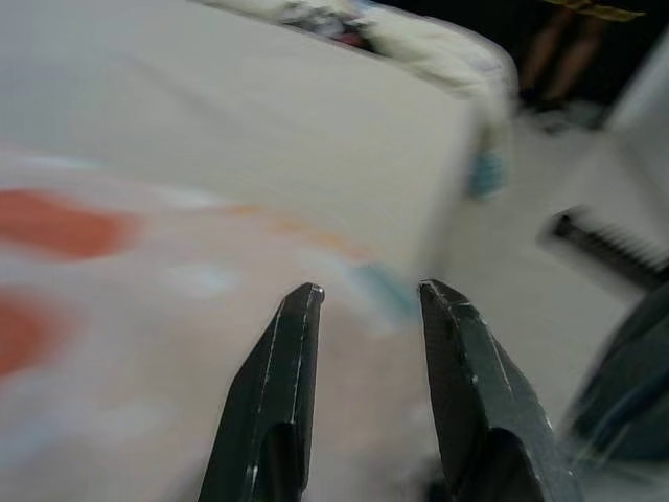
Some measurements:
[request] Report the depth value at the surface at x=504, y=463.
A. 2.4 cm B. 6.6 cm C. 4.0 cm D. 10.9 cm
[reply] B. 6.6 cm
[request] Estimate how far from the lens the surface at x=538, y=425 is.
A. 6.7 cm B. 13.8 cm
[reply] A. 6.7 cm
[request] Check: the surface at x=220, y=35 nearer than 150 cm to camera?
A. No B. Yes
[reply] B. Yes
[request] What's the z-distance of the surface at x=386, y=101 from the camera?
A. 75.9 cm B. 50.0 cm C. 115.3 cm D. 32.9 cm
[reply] A. 75.9 cm
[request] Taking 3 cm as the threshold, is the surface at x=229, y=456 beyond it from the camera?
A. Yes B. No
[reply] A. Yes
